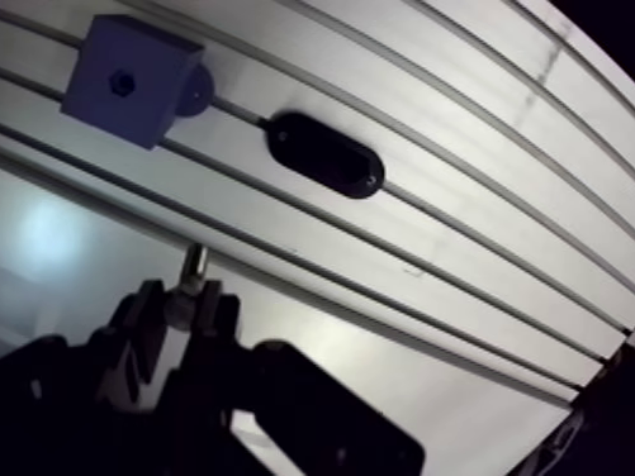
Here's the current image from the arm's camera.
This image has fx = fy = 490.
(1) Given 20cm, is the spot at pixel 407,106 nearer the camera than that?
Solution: no
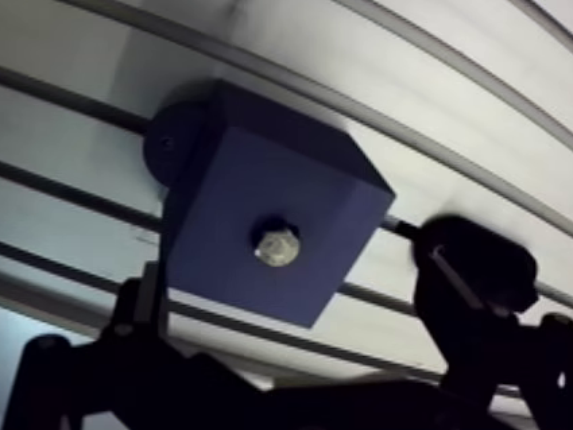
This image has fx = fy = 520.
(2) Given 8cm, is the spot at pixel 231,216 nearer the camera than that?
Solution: no
